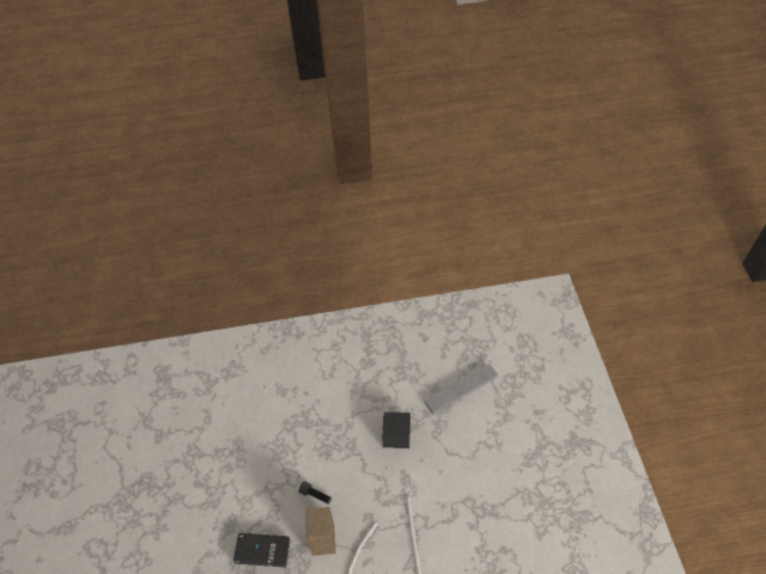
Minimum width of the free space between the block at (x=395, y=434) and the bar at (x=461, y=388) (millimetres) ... 36
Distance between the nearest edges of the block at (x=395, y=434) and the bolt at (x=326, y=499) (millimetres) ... 106
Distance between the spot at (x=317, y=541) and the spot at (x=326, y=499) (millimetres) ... 88
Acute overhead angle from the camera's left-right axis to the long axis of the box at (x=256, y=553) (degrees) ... 4
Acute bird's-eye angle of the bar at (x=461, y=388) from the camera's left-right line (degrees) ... 31
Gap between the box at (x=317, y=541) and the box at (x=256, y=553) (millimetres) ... 30
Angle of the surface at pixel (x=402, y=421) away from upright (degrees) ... 90
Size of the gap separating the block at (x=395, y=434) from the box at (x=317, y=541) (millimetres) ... 133
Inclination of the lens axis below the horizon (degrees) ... 55
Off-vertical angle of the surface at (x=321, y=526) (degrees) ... 90
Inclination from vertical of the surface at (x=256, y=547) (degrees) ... 90
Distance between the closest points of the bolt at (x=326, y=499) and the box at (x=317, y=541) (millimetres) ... 28
